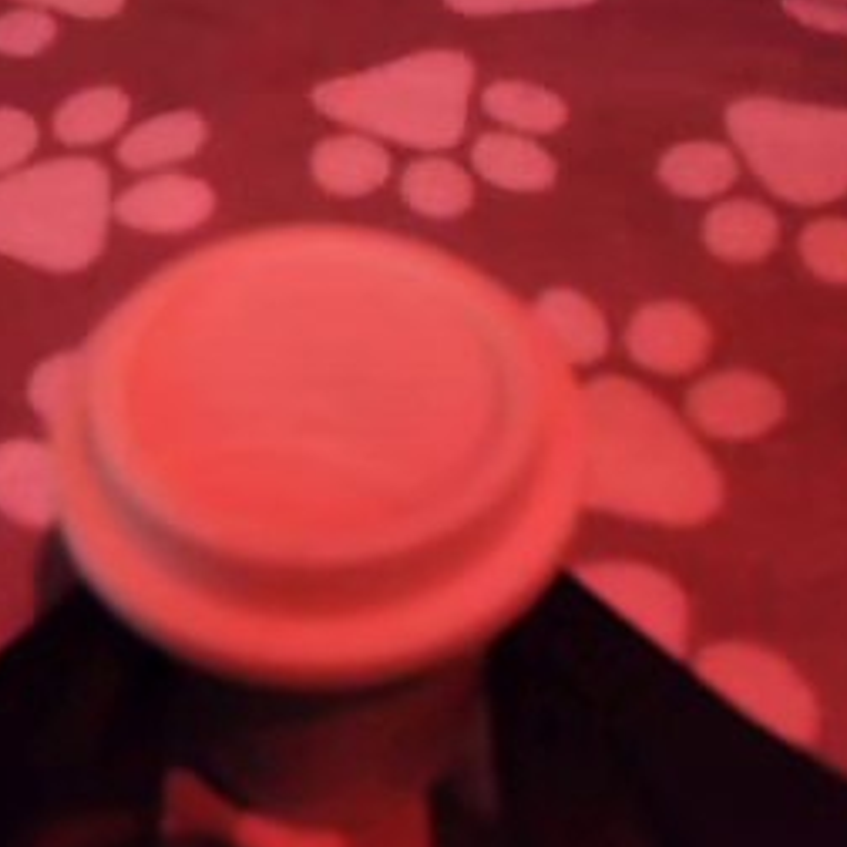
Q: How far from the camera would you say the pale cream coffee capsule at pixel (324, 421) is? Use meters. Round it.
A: ~0.10 m
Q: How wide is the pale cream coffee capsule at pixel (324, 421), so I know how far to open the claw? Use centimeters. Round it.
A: ~3 cm
